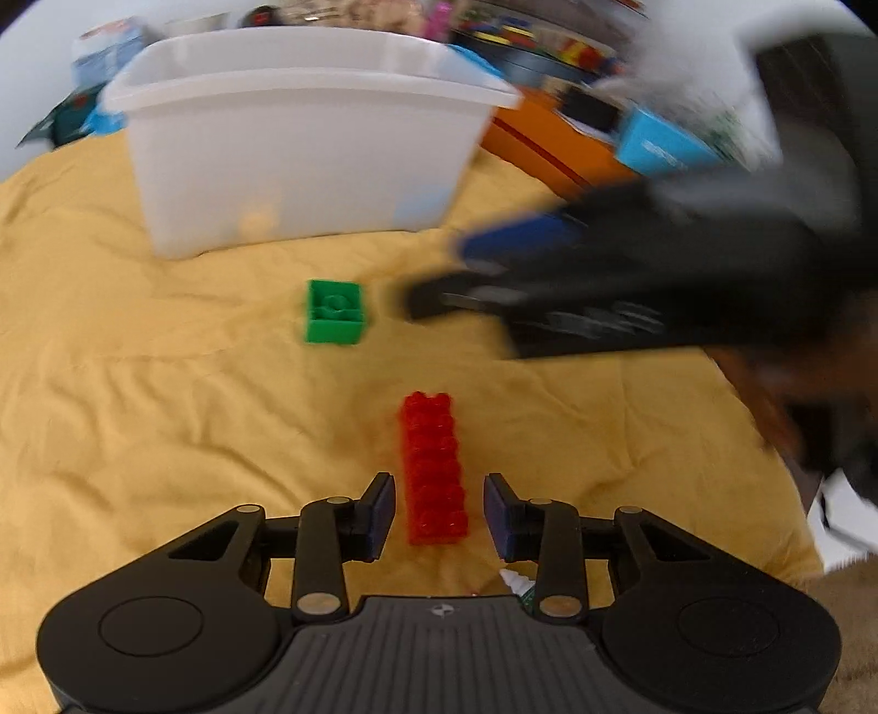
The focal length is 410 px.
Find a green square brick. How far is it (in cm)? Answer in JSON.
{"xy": [336, 318], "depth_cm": 22.1}
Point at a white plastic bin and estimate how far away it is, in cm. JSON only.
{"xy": [260, 132], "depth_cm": 19.2}
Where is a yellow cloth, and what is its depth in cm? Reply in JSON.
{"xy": [165, 395], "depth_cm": 18.2}
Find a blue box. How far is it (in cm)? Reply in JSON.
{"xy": [653, 145], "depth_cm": 30.0}
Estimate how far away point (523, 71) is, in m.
0.48
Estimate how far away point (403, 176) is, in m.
0.27
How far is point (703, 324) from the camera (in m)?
0.07
